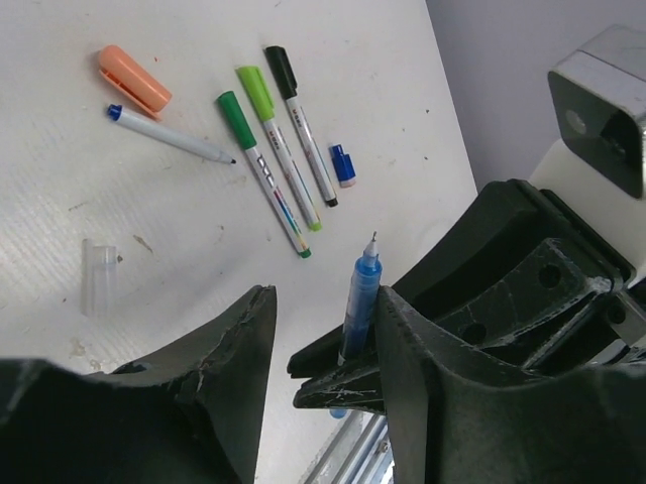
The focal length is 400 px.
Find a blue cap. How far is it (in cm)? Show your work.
Location: (343, 165)
Edge pixels: (336, 145), (349, 186)
Size in the image = √((349 − 336)² + (186 − 145)²) = 43 px
Actual size ≈ 4.0 cm
Distance from the camera = focal length × actual size / size in the image = 400 × 4.0 / 43 = 37.2 cm
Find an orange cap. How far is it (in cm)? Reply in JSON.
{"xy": [134, 78], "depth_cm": 22.0}
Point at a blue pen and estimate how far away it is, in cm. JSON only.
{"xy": [360, 297], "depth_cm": 14.0}
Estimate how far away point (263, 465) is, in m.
0.299
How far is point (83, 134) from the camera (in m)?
0.218
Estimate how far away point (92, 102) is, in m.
0.221
